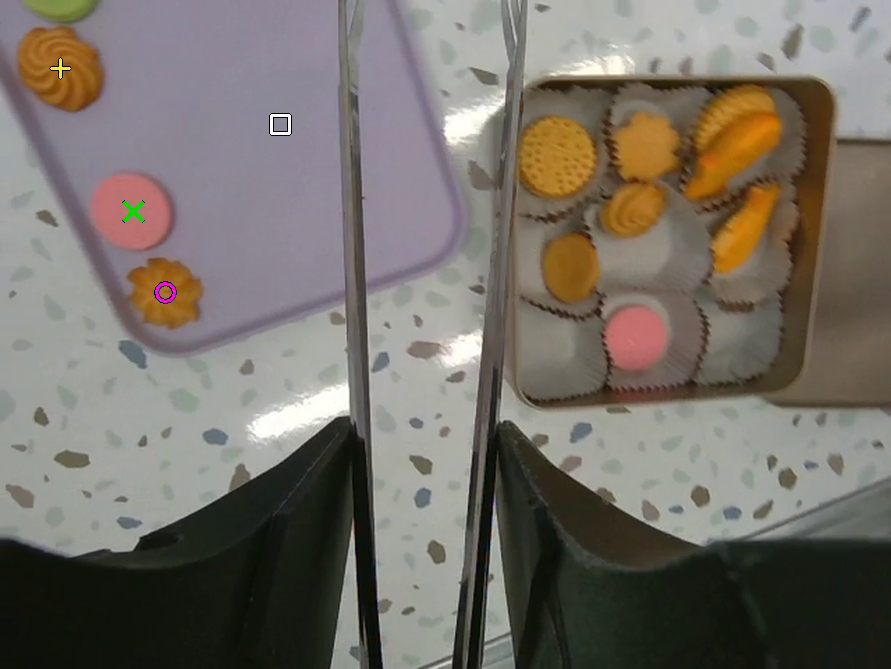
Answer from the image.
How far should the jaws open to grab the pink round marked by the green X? 47 millimetres.
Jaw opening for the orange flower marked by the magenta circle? 39 millimetres.
